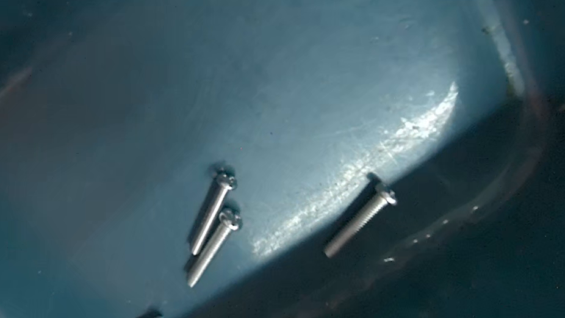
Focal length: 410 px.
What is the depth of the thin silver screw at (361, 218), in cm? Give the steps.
Physical size ≈ 3.4 cm
Edges: (325, 254), (390, 190)
Apparent size = √((390 − 325)² + (254 − 190)²) = 91 px
Distance from the camera = focal length × physical size / apparent size = 410 × 3.4 / 91 = 15.3 cm
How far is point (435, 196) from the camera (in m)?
0.154
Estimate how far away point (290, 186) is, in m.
0.153
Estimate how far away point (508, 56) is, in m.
0.137
